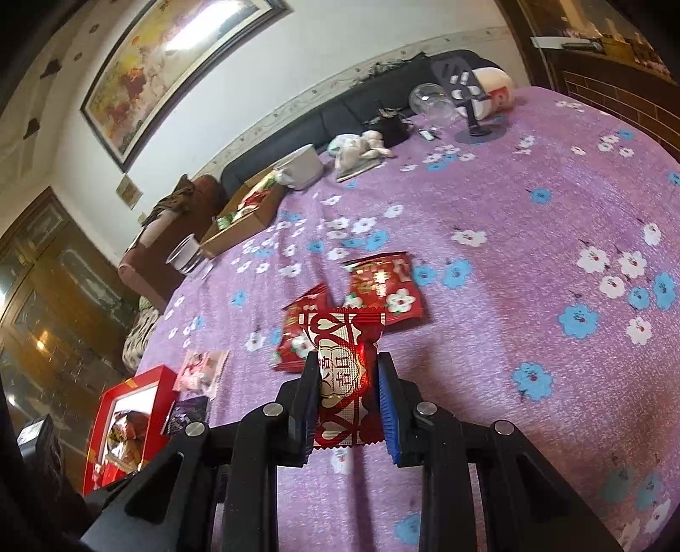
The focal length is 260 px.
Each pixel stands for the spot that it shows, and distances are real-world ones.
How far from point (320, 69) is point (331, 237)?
1.520 metres

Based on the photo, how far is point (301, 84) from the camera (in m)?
1.193

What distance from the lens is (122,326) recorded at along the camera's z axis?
2.229 meters

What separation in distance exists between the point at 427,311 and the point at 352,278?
5.9 cm

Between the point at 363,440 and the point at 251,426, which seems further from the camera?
the point at 363,440

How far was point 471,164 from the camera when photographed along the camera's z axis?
24.9 centimetres

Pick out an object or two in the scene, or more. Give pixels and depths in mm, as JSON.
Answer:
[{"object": "red-and-white heart-patterned snack packet", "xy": [345, 382], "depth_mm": 103}]

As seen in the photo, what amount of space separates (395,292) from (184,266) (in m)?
0.423

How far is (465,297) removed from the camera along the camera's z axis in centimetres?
15.6

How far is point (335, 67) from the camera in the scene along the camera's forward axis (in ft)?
3.633

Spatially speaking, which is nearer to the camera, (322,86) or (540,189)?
(540,189)

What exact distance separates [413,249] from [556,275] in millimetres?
117

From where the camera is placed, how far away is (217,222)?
0.549 m

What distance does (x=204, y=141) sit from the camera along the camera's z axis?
4.727 feet

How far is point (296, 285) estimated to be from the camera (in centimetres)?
25.8

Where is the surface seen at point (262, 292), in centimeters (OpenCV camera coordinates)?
(-9.5, 0.0, 28.6)

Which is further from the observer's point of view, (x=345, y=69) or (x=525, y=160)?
(x=345, y=69)

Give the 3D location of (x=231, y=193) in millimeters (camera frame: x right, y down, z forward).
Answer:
(-733, -634, 1473)
